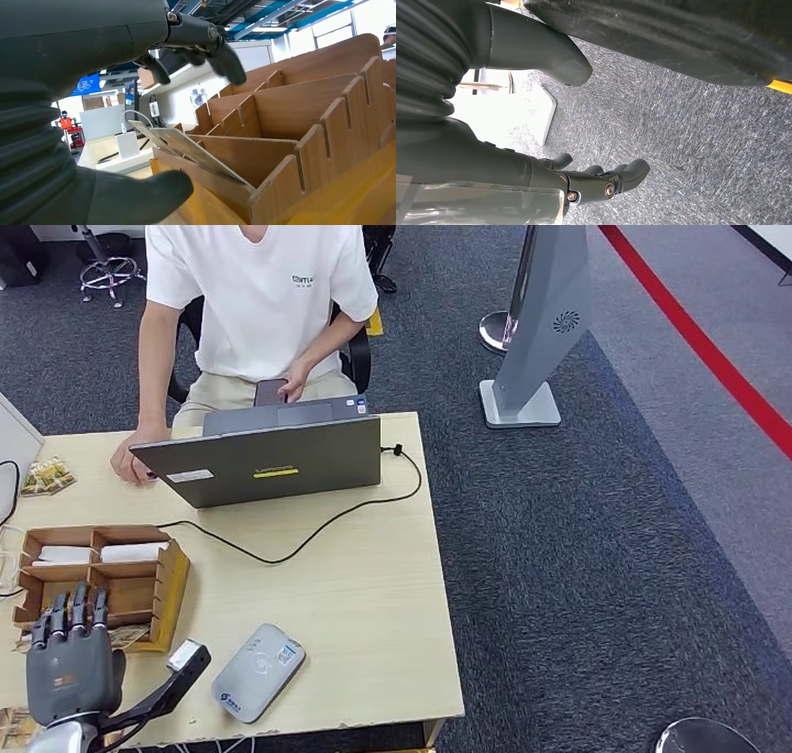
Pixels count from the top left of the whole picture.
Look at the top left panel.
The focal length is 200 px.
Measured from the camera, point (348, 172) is 11.1 cm away.
